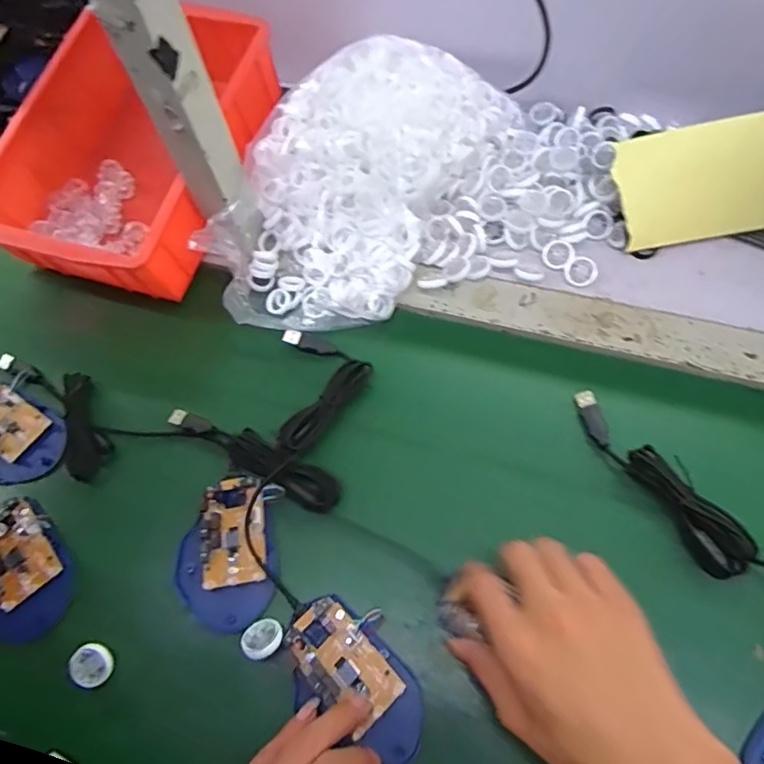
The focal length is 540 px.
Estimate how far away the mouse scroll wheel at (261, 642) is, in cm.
36.4
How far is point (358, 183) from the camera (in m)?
0.45
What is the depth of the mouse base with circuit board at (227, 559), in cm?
39.8
